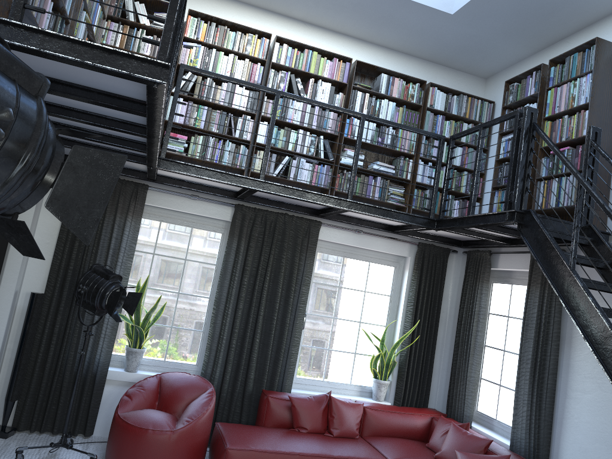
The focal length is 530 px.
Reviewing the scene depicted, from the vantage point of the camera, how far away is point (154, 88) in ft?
7.54

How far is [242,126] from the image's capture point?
529cm

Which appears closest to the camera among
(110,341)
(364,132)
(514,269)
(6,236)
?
(6,236)

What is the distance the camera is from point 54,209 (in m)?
1.04

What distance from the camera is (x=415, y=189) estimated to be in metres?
5.77

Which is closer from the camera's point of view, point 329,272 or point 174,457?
point 174,457

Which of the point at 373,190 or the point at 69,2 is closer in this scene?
the point at 69,2

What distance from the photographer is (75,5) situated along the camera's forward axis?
11.0ft

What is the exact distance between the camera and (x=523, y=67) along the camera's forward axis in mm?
5811

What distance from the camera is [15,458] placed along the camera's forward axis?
157 inches

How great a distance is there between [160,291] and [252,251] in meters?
1.00

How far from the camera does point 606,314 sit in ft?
10.8

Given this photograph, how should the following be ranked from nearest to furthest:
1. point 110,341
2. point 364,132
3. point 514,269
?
point 110,341 < point 514,269 < point 364,132

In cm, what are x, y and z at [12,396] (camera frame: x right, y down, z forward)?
(-251, 161, 453)

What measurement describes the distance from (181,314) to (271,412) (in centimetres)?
131

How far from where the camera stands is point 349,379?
19.1 ft

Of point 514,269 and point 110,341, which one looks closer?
point 110,341

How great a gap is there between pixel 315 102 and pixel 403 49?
186cm

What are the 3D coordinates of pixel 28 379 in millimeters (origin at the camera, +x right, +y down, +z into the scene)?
(-2470, 1524, 4722)

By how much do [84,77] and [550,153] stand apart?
403 cm

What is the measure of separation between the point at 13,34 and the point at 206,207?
132 inches

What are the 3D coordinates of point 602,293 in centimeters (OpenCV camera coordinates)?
(235, 67, 421)

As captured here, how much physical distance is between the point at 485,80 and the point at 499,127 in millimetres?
1230
